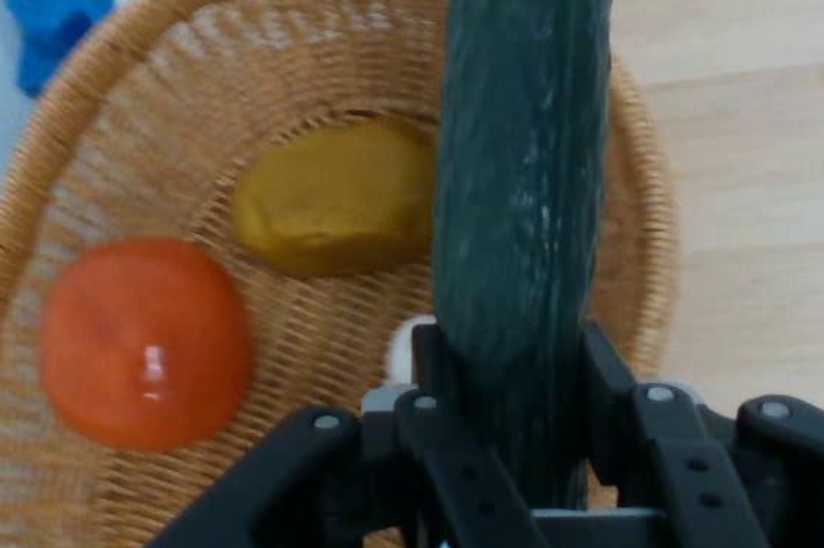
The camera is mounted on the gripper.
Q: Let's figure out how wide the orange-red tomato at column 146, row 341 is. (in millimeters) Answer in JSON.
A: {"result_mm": 82}
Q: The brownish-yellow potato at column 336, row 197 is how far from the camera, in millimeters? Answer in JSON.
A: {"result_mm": 324}
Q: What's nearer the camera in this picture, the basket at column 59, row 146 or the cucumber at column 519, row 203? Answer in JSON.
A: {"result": "cucumber"}
